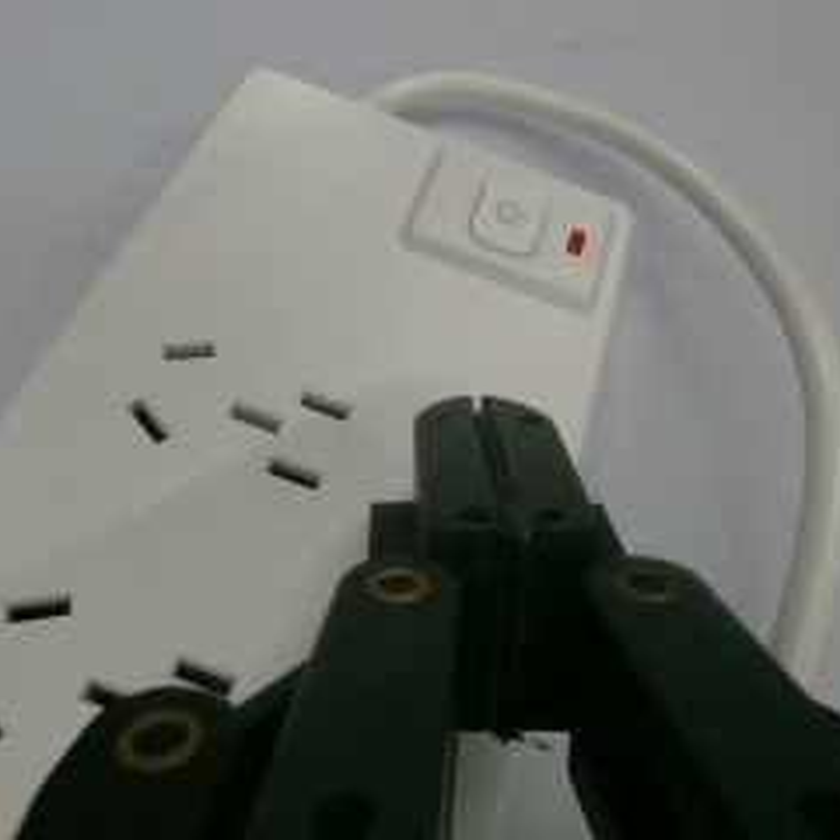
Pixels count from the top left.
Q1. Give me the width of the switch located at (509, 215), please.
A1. approx. 1.2 centimetres

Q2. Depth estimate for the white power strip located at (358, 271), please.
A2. approx. 13.4 centimetres

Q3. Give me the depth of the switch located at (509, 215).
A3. approx. 14.5 centimetres

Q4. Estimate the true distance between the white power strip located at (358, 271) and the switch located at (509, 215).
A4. approx. 3.3 centimetres

